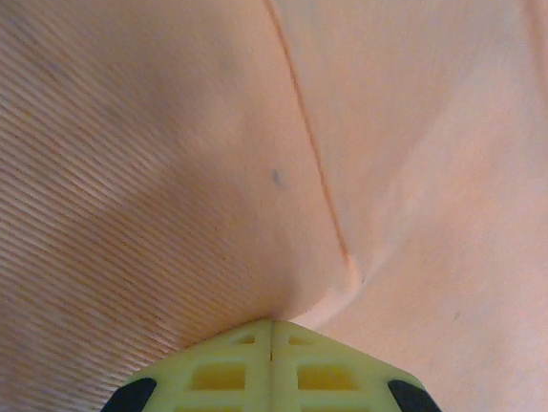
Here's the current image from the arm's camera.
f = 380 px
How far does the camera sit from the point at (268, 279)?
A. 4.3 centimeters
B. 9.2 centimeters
B
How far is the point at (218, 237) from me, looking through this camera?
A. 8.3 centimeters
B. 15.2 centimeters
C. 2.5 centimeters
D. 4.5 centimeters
A
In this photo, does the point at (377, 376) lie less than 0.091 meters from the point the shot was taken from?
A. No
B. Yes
B
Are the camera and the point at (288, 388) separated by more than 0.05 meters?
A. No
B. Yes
B
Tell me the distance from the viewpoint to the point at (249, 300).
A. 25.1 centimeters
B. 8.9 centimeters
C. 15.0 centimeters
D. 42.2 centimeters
B
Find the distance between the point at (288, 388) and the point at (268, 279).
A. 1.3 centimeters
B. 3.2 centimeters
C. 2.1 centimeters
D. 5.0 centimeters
B
